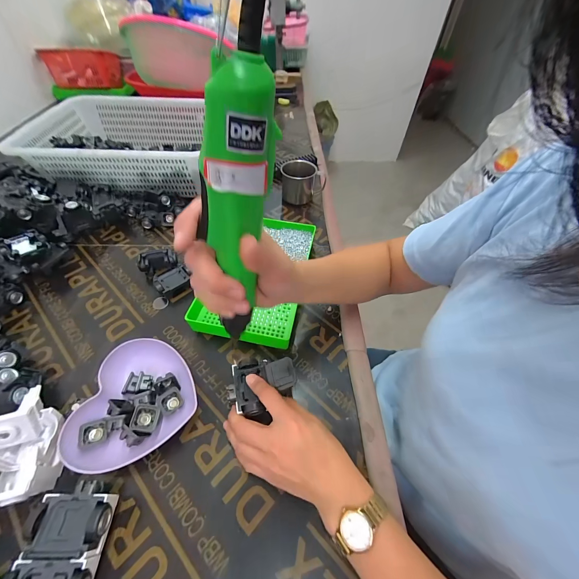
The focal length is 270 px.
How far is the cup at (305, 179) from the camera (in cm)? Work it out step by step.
Edge pixels: (301, 159), (301, 205)
Physical size ≈ 10.5 cm
Size in the image = 205 - 159 = 46 px
Distance from the camera = focal length * physical size / size in the image = 270 * 10.5 / 46 = 61.6 cm
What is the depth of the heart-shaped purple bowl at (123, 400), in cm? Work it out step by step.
Edge pixels: (66, 467), (180, 354)
Physical size ≈ 19.3 cm
Size in the image = sqrt((180 - 66)^2 + (467 - 354)^2) = 161 px
Distance from the camera = focal length * physical size / size in the image = 270 * 19.3 / 161 = 32.4 cm
